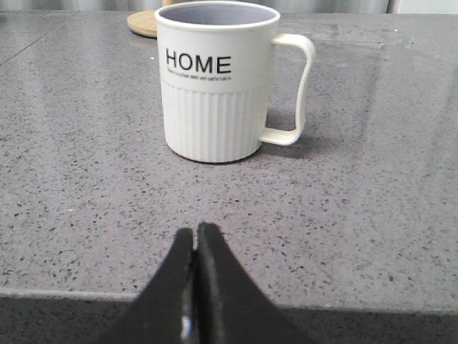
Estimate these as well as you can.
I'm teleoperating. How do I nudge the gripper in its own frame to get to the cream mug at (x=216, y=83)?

Right: 1.0 cm, up: 2.2 cm, forward: 14.5 cm.

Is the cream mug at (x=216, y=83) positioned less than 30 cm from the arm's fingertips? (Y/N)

Y.

